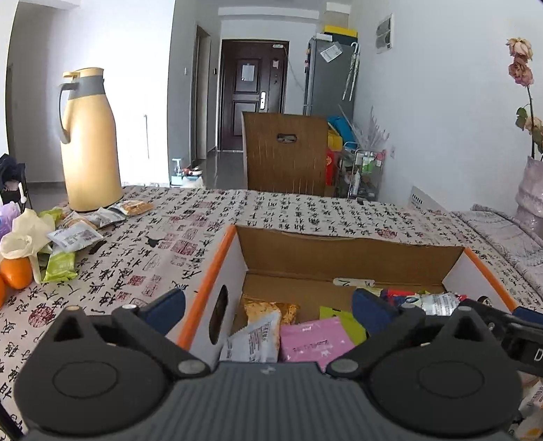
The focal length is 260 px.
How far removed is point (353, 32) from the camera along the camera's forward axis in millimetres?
2399

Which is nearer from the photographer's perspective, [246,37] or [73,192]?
[73,192]

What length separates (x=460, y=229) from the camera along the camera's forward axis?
51.8cm

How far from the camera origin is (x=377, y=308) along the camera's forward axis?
10.7 cm

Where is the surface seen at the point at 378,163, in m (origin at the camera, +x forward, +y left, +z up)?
(1.908, -0.840, 0.452)

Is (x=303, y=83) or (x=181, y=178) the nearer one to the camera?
(x=181, y=178)

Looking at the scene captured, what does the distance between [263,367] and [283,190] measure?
1.11 meters

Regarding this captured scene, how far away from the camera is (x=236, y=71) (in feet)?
13.23

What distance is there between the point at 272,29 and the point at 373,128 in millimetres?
3025

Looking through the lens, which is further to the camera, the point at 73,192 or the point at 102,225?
the point at 73,192

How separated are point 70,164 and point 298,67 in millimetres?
4423

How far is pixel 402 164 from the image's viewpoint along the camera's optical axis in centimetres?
160.3

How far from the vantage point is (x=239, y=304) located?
27.9cm

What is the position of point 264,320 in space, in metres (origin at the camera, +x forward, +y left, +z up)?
(0.205, 0.006, -0.082)

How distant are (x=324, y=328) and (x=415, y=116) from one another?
165.4cm

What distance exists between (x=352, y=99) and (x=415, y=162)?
1.62 meters

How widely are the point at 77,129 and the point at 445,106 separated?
1.52m

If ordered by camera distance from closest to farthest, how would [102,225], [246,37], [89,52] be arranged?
[102,225] < [89,52] < [246,37]

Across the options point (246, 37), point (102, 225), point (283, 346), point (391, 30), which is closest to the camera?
point (283, 346)

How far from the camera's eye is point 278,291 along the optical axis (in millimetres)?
309

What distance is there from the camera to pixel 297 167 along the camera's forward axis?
113.7 cm

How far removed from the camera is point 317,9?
3.13 m

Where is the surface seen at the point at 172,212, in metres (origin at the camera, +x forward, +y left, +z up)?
(0.489, 0.195, 0.016)
